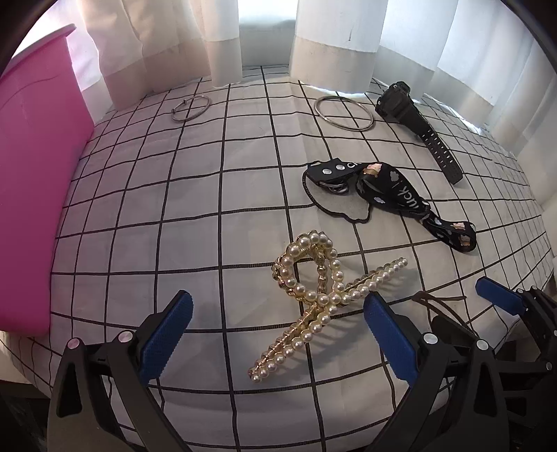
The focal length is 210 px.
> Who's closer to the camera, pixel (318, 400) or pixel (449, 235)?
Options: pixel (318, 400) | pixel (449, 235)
pixel (318, 400)
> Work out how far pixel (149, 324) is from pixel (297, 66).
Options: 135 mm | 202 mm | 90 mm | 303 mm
303 mm
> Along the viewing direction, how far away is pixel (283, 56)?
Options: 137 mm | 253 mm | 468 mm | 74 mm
253 mm
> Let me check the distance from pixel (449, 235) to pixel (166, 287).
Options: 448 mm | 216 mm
216 mm
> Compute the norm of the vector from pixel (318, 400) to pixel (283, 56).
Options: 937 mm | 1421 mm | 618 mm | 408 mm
408 mm
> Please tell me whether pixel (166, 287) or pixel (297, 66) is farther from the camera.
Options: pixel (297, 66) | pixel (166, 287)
pixel (297, 66)
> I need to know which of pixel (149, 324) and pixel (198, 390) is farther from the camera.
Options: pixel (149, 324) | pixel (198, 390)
pixel (198, 390)
